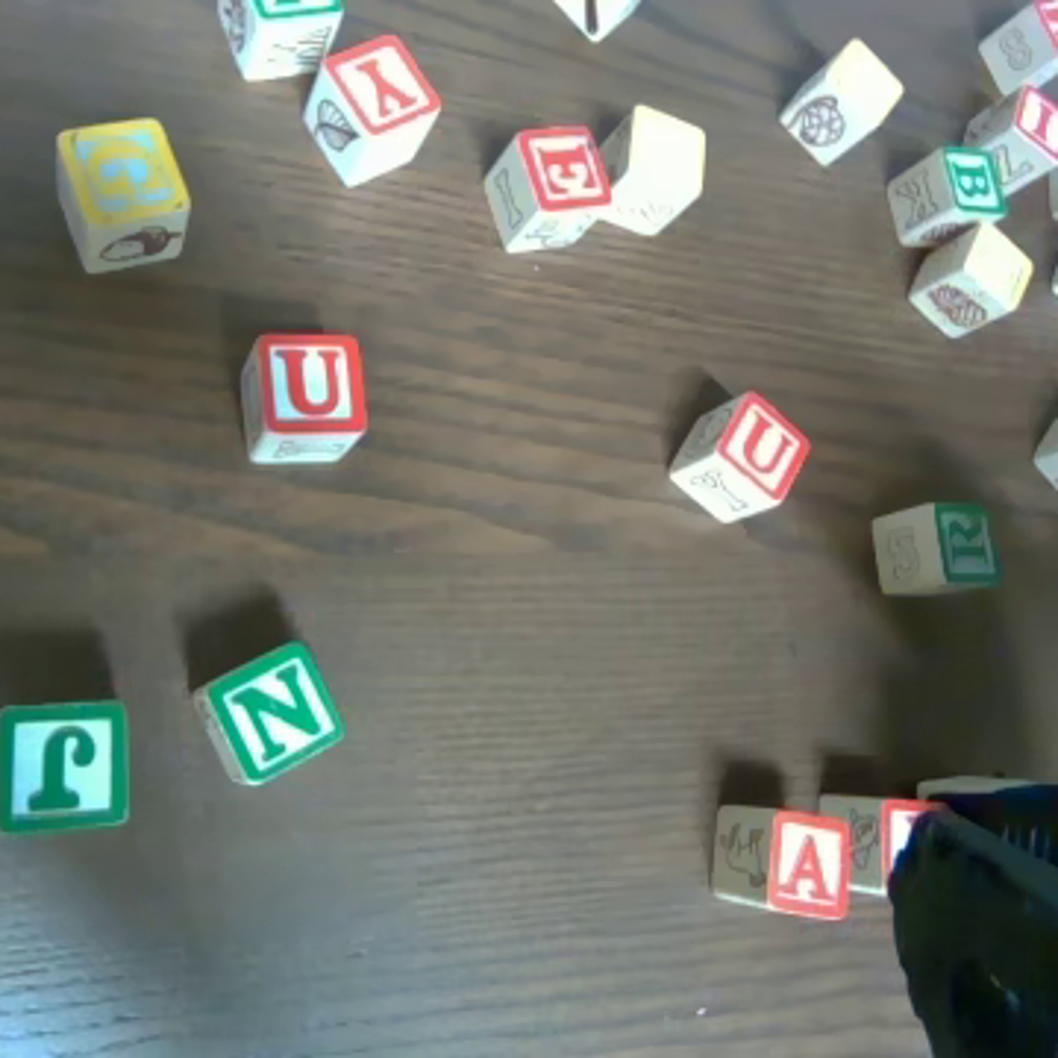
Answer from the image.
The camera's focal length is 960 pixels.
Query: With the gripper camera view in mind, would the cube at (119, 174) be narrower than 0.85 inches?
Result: no
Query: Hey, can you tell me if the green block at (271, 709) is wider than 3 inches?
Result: no
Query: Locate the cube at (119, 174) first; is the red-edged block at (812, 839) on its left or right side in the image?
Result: right
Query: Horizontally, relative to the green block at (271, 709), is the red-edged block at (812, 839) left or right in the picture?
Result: right
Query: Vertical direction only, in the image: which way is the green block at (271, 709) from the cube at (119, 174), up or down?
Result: down
